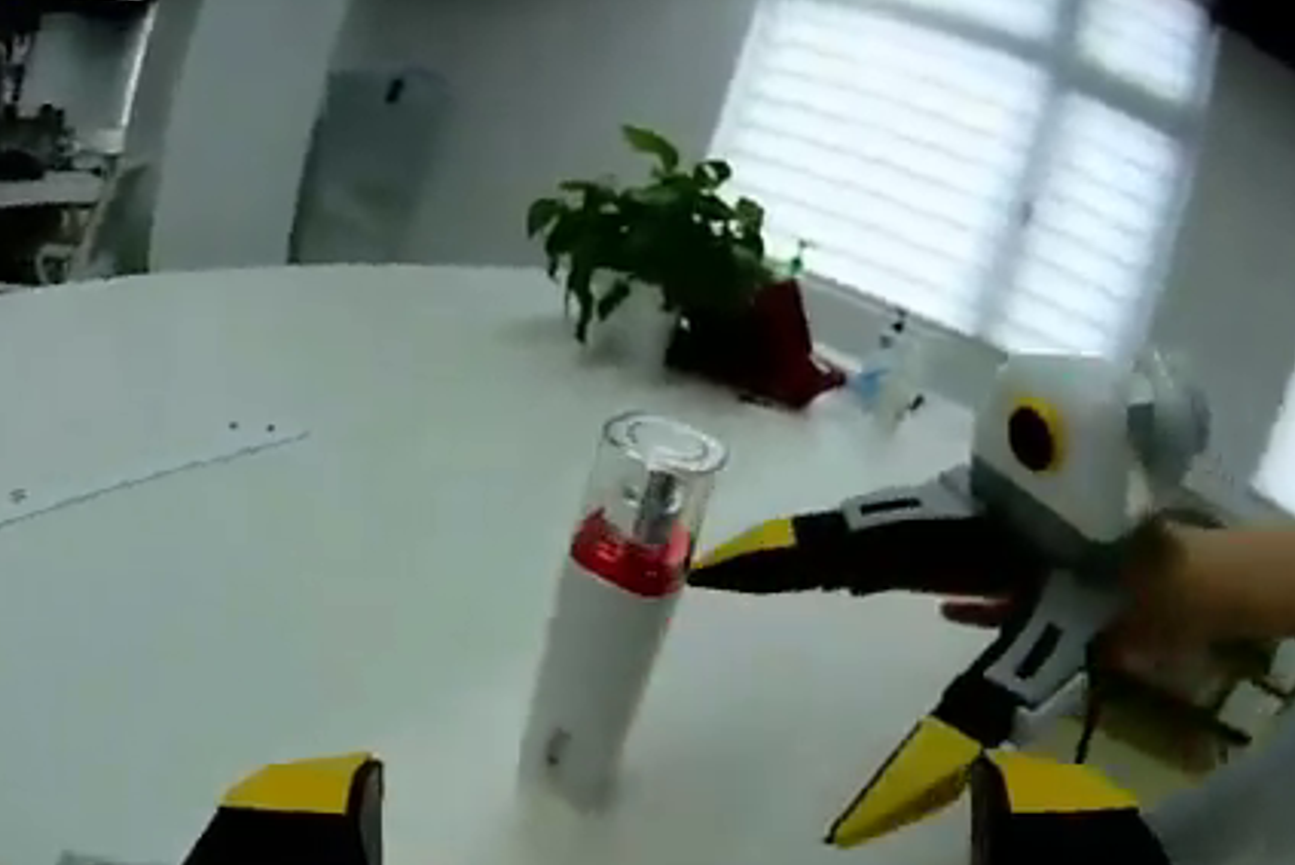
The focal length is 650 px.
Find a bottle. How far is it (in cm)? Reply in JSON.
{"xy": [655, 469], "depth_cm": 20.5}
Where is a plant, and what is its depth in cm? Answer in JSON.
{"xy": [670, 233], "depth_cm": 86.4}
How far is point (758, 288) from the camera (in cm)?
101.8
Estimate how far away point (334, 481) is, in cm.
43.1
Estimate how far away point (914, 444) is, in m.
1.101
